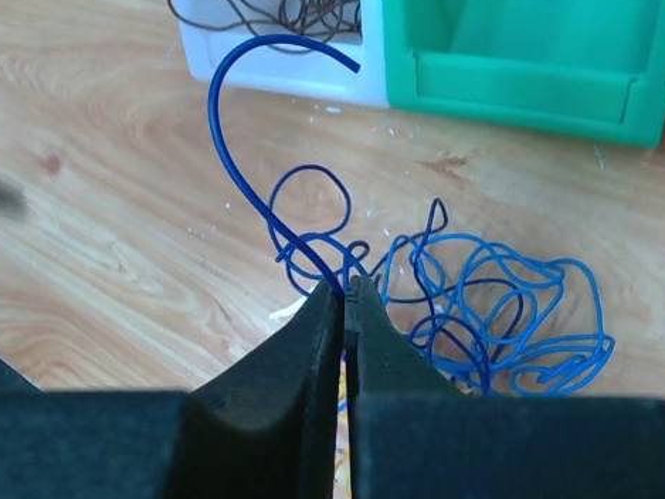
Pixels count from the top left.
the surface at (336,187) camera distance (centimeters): 31.9
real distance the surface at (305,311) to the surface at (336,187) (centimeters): 20.4
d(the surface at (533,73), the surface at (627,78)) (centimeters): 3.6
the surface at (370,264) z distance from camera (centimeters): 30.0
